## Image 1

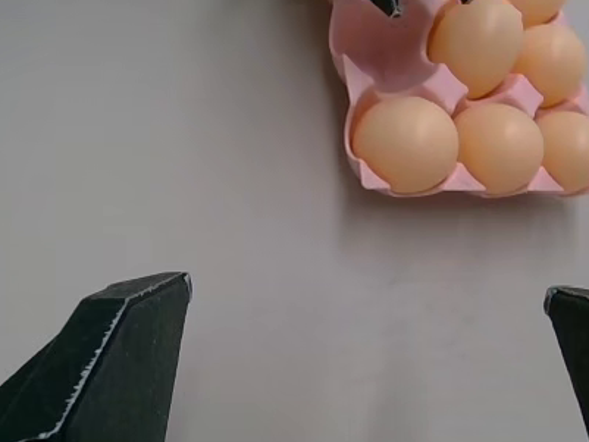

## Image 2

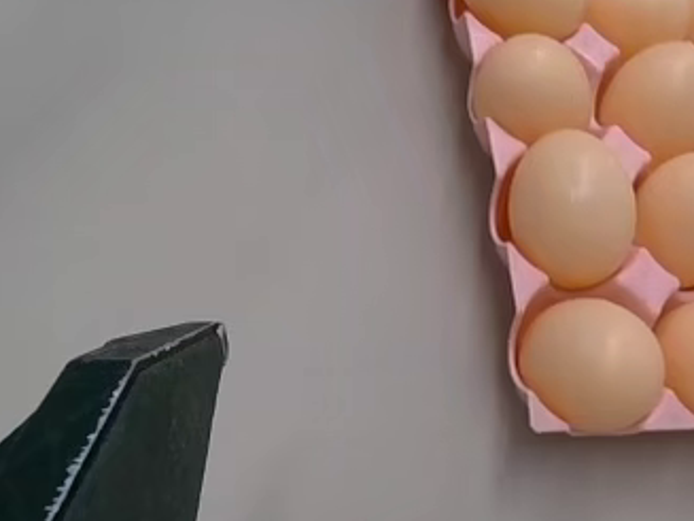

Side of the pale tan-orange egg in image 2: right.
